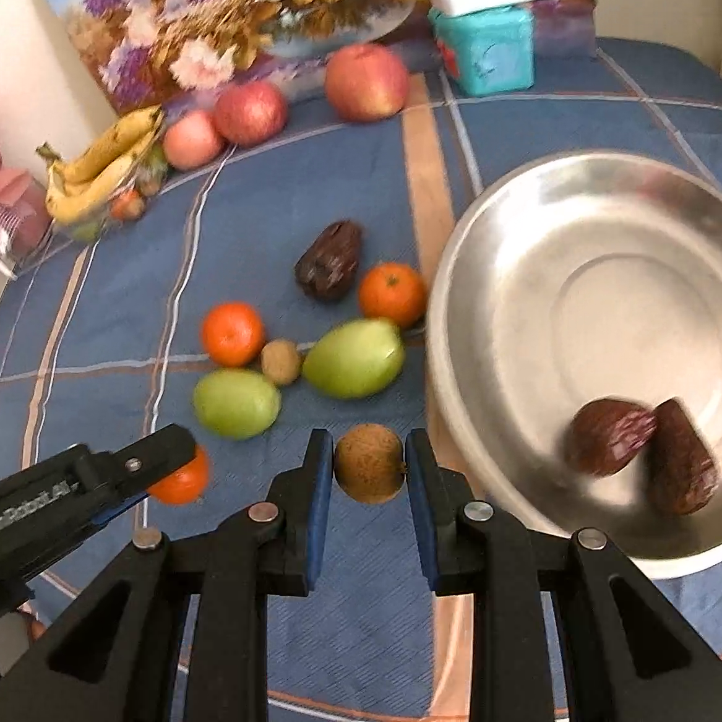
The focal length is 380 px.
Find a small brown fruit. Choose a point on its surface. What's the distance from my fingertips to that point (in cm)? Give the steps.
Where the fingertips would meet: at (368, 447), depth ~ 12.9 cm
Small brown fruit: at (281, 361), depth ~ 20.4 cm
Ahead = object depth - fingertip depth = 20.4 - 12.9 = 7.5 cm
Right of the fingertips ~ -4.7 cm
Down from the fingertips ~ -2.7 cm
Straight-line distance = sqrt(ahead**2 + right**2 + down**2) = sqrt(7.5**2 + (-4.7)**2 + (-2.7)**2) = 9.3 cm
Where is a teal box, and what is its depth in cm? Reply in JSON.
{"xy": [487, 51], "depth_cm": 23.6}
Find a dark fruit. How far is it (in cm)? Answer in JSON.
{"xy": [330, 268], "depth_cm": 20.9}
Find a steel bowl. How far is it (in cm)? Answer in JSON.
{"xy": [490, 240], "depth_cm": 19.4}
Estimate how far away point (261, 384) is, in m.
0.193
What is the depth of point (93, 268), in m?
0.361
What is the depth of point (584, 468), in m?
0.135
